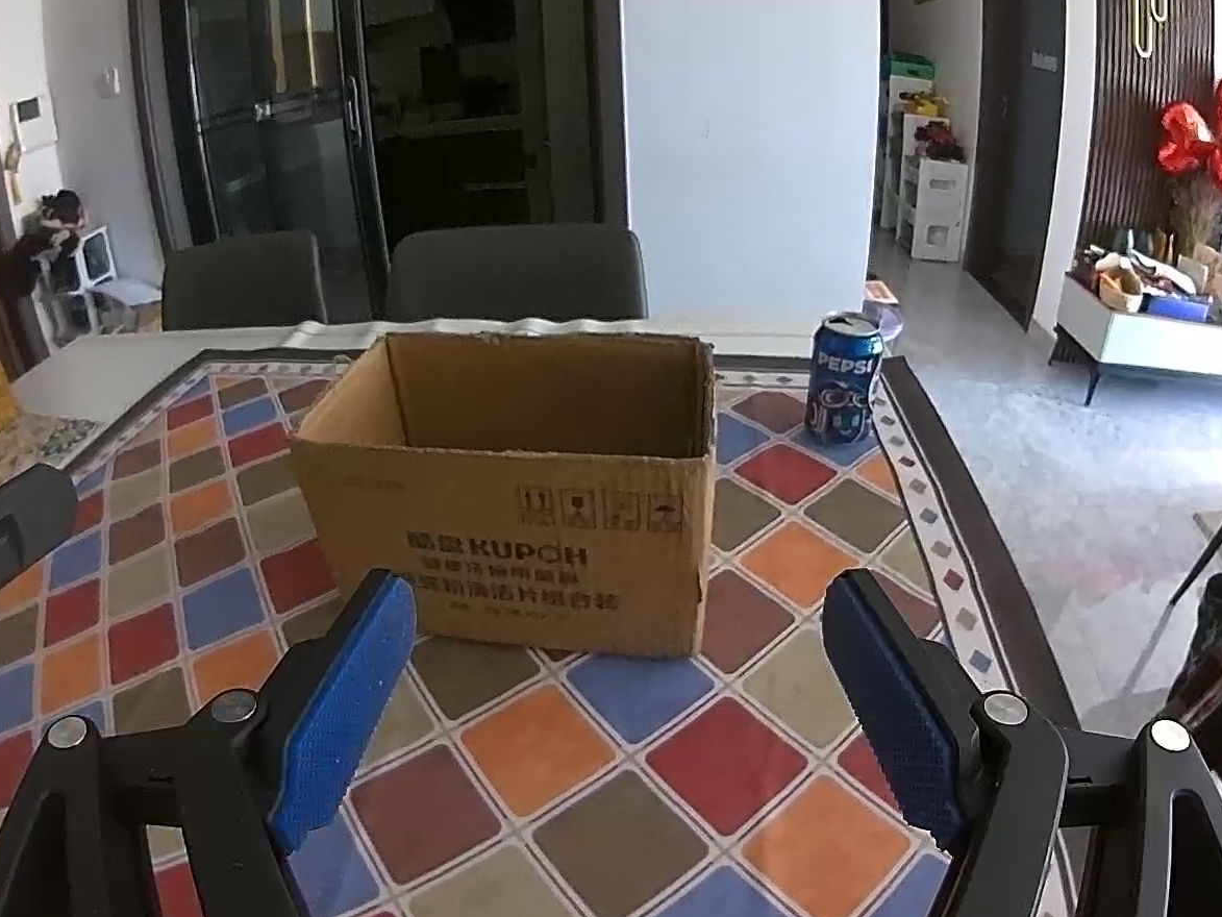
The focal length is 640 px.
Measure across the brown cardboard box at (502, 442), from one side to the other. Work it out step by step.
True span: about 20.1 cm
Edges: (499, 640), (504, 335)
Apparent span = sqrt((504 - 499)^2 + (640 - 335)^2) = 305 px
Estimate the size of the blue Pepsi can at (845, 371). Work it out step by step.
True span: about 11.6 cm
Edges: (836, 443), (853, 313)
Apparent span = sqrt((853 - 836)^2 + (443 - 313)^2) = 131 px
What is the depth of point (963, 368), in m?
2.234
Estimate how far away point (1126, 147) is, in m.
1.759
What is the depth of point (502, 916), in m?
0.228
